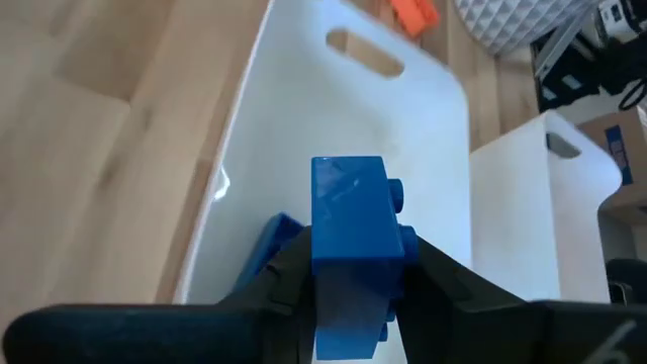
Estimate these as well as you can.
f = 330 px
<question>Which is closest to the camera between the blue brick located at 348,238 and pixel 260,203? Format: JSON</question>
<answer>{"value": "blue brick located at 348,238"}</answer>
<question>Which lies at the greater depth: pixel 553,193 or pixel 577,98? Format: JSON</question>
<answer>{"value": "pixel 577,98"}</answer>
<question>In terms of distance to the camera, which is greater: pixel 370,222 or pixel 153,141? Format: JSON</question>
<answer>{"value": "pixel 153,141"}</answer>
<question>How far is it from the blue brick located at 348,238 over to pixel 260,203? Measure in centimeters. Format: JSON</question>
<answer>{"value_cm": 14.2}</answer>
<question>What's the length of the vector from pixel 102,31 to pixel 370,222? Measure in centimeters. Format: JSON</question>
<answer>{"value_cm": 20.4}</answer>
